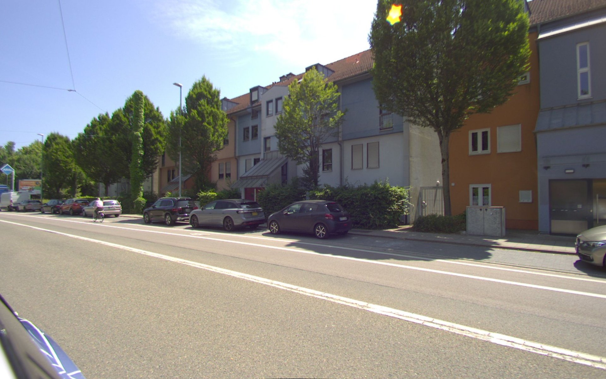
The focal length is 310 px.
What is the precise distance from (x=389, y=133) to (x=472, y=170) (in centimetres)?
465

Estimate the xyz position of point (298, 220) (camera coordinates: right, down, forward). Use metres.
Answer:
(0.01, 1.29, 12.87)

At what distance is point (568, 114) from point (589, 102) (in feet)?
3.58

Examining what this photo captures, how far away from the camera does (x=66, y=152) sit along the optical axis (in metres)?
40.7

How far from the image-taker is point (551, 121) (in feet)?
40.3

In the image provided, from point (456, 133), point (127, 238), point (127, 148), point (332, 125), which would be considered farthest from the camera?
point (127, 148)

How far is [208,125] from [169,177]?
1620cm

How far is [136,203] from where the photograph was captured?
29.9 metres

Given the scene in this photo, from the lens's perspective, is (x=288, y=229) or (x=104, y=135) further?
(x=104, y=135)

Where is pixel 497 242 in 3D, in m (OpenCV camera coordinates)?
(6.69, 1.75, 10.57)

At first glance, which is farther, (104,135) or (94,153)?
(94,153)

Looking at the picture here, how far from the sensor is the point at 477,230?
11867mm

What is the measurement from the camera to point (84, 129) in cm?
3515

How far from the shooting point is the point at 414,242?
1125cm

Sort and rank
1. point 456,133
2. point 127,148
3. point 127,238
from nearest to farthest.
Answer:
point 127,238
point 456,133
point 127,148

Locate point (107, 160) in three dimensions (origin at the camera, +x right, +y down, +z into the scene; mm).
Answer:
(-18429, -2646, 30365)

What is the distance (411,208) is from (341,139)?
20.2 feet

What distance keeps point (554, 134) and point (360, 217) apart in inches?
317

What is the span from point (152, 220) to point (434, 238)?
1691 cm

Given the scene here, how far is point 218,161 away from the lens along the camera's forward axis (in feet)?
99.4

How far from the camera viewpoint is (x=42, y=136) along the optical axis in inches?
1732

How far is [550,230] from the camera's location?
1192 cm
